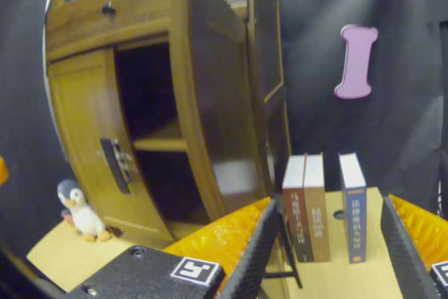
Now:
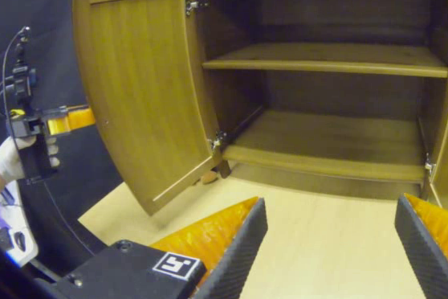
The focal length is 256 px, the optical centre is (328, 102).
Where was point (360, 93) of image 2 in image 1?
hidden
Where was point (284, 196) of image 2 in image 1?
hidden
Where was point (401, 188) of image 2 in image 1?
hidden
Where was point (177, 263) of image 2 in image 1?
on the gripper
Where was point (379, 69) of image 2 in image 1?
[177, 144]
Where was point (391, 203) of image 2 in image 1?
hidden
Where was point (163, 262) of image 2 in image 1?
on the gripper
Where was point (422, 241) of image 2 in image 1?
on the gripper
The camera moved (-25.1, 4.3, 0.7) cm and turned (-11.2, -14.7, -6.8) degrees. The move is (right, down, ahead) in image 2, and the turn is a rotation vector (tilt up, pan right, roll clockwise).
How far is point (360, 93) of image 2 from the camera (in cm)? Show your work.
In image 1: hidden, so can't triangulate
Depth: about 79.9 cm
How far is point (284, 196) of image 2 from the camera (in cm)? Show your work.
In image 1: hidden, so can't triangulate
Depth: about 61.9 cm
